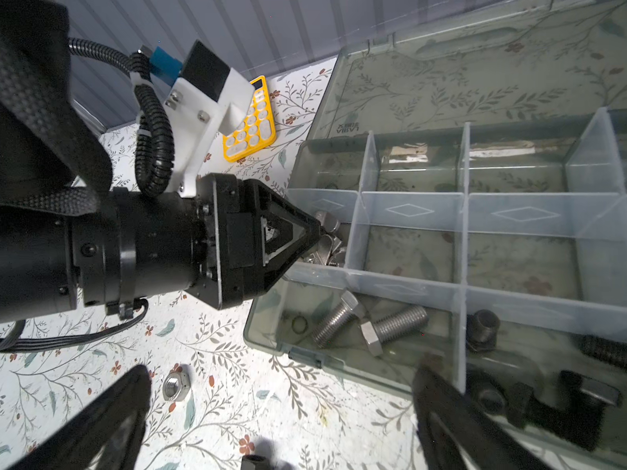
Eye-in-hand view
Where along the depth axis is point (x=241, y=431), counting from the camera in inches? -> 8.9 inches
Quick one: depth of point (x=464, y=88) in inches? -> 12.1 inches
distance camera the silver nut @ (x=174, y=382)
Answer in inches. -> 10.2 inches
